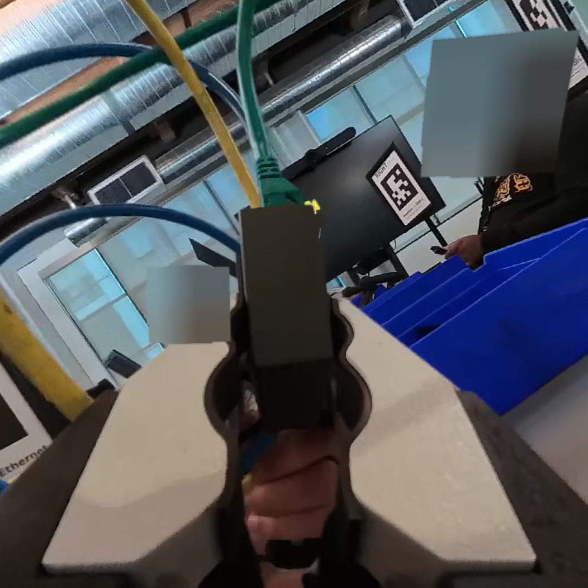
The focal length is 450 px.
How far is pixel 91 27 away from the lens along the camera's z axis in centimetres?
273.1

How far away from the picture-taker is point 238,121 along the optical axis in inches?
188.69

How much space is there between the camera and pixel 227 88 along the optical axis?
24.5cm

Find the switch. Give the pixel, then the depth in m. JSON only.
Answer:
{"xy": [280, 274], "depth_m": 0.130}

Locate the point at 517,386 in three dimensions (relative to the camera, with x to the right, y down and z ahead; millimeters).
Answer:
(202, 87, 399)

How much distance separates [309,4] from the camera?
368.3 cm

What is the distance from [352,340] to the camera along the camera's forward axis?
0.361ft

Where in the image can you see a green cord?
[274, 181]

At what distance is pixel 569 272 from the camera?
408mm

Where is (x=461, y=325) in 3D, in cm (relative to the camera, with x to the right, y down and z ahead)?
(14.5, 3.1, 38.8)

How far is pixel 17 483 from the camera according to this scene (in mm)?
71

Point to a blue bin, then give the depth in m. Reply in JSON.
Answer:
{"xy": [541, 315], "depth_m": 0.403}

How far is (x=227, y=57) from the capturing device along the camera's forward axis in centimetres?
361.0
